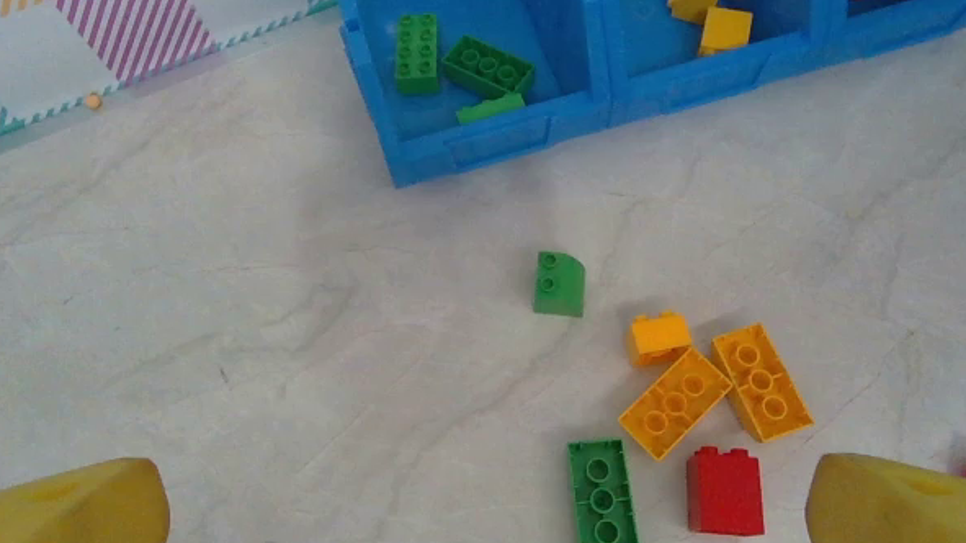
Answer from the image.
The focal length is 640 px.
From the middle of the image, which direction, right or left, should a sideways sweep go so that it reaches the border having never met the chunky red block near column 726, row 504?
Left

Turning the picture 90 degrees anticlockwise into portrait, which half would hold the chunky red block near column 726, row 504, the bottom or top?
Top

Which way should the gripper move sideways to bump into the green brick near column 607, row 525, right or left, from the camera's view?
Right

